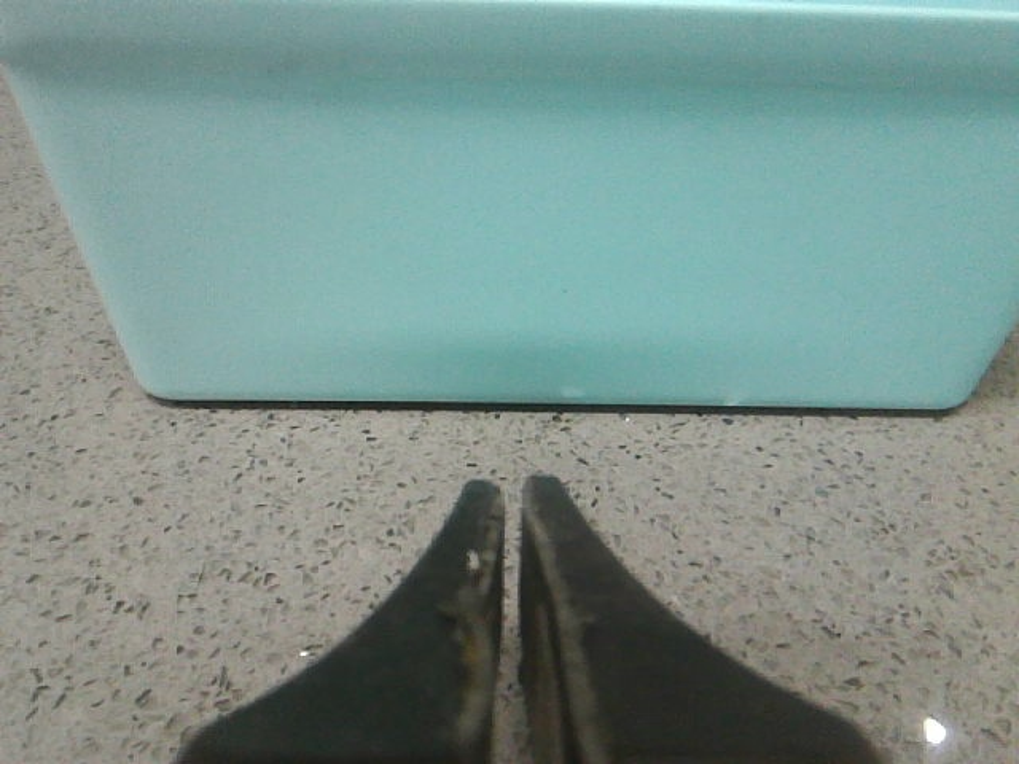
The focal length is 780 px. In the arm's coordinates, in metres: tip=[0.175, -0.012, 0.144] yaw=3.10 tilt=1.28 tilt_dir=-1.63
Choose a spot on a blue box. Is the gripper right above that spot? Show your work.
Blue box: at (527, 206)
Spot straight below the gripper: (484, 723)
Gap right in the image ≈ 0.002 m
Gap up in the image ≈ 0.080 m
Image right, in the arm's axes = (cos(yaw), sin(yaw)) = (cos(3.10), sin(3.10)) = (-0.999, 0.042)
Image up, in the arm's axes = (-sin(yaw), cos(yaw)) = (-0.042, -0.999)
Move = gap right × image right + gap up × image up = 0.002 × (-0.999, 0.042) + 0.080 × (-0.042, -0.999) = (-0.005, -0.080) m
Target = tip + move = (0.175, -0.012) + (-0.005, -0.080) = (0.170, -0.092) m
Length of the move = √((-0.005)² + (-0.080)²) = 0.080 m
Lined up (within 0.02 m)? 0.080 ≥ 0.02, so no
